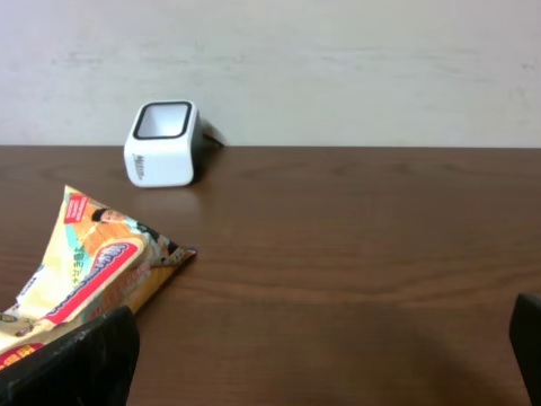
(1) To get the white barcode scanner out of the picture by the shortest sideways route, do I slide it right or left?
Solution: left
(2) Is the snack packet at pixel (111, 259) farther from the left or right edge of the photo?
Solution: right
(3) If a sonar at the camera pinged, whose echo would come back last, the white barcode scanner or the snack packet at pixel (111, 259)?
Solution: the white barcode scanner
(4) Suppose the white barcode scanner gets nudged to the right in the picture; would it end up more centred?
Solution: yes
